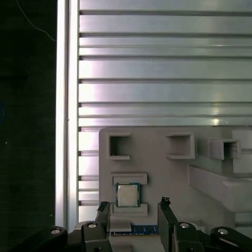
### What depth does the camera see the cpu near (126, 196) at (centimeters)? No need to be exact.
32 cm.

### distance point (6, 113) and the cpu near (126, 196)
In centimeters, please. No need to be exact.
Close to 112 cm.

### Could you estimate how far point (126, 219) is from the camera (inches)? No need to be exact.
Roughly 13 in.

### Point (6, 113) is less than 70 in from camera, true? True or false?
True.

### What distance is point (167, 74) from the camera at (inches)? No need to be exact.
Somewhere near 14 in.

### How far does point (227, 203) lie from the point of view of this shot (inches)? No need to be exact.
Looks like 8 in.

